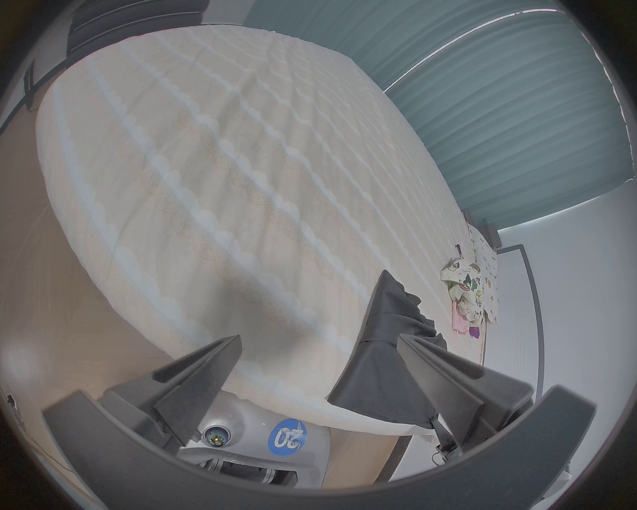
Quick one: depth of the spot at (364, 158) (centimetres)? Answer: Roughly 33 centimetres.
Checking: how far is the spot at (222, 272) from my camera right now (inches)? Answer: Roughly 5 inches.
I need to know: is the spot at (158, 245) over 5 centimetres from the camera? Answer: yep
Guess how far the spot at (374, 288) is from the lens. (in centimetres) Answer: It's roughly 25 centimetres from the lens.
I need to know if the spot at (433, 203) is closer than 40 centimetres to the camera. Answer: nope
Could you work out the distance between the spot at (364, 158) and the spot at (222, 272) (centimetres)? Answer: Somewhere around 34 centimetres.
